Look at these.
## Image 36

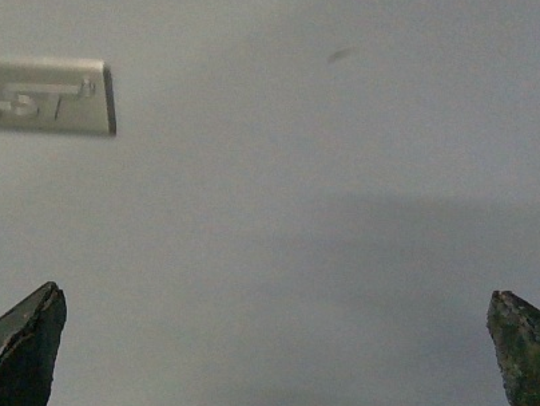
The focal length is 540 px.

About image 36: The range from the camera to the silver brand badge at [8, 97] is 0.204m.
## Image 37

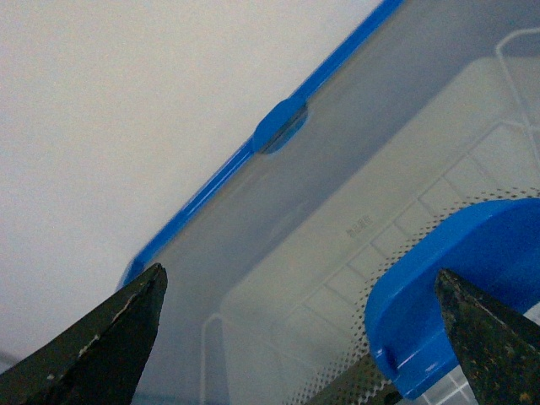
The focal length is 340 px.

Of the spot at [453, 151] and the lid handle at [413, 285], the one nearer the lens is the lid handle at [413, 285].
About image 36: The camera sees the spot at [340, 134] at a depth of 0.205m.
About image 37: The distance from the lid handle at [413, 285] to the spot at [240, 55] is 0.351m.
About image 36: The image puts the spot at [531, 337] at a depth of 0.092m.
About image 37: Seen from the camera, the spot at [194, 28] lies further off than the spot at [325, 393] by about 0.226m.
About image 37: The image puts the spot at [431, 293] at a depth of 0.101m.
